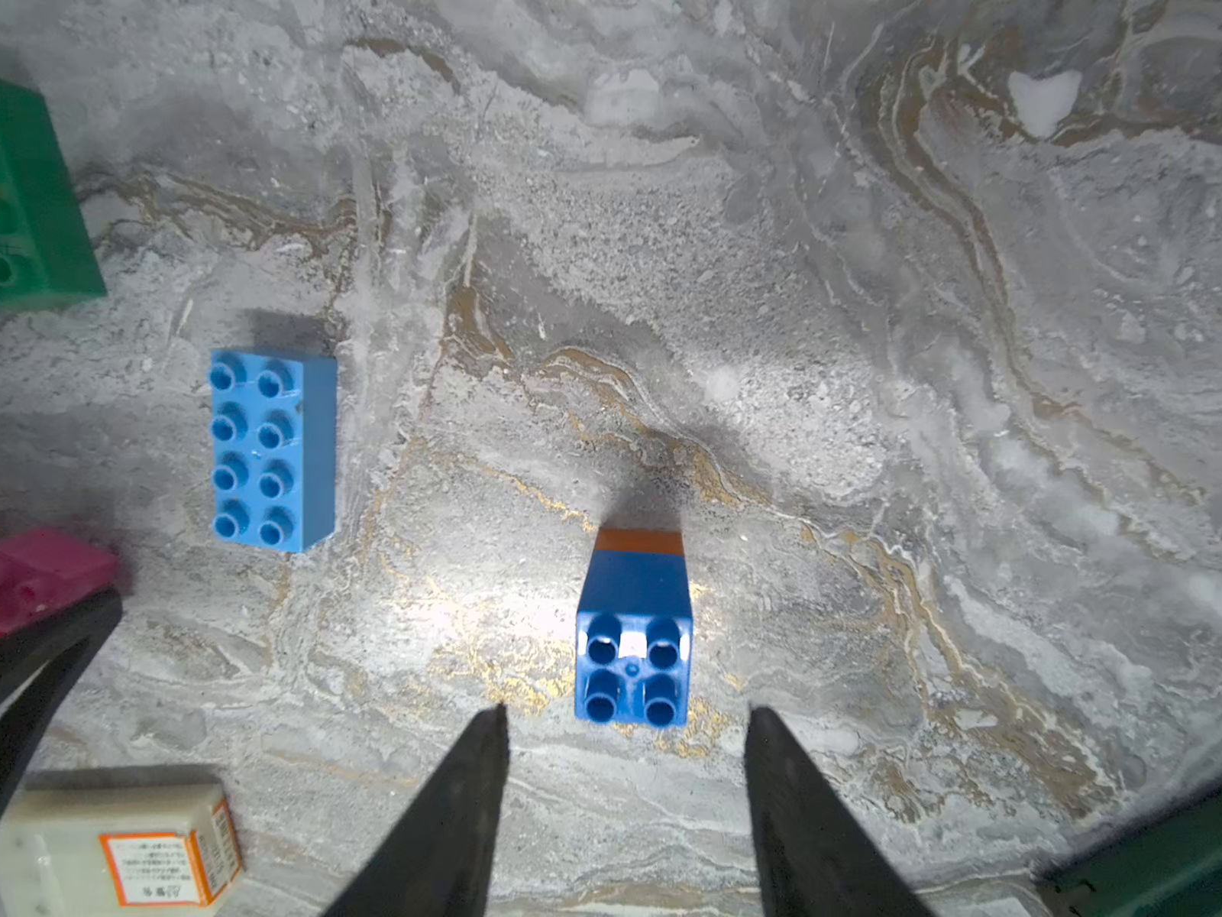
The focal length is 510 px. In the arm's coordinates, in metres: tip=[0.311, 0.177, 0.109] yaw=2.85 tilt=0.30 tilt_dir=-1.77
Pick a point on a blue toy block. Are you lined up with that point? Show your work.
Blue toy block: at (271, 390)
Where the gripper would land: (636, 625)
Offset right in the image: about -0.123 m
Offset up in the image: about 0.054 m
Image right, in the arm's axes = (cos(yaw), sin(yaw)) = (cos(2.85), sin(2.85)) = (-0.958, 0.287)
Image up, in the arm's axes = (-sin(yaw), cos(yaw)) = (-0.287, -0.958)
Move = offset right * image right + offset up * image up = -0.123 * (-0.958, 0.287) + 0.054 * (-0.287, -0.958) = (0.102, -0.087) m
Target = tip + move = (0.311, 0.177) + (0.102, -0.087) = (0.413, 0.090) m
Distance to move = sqrt(0.102^2 + (-0.087)^2) = 0.134 m
Lined up (within 0.02 m)? 0.134 >= 0.02, so no
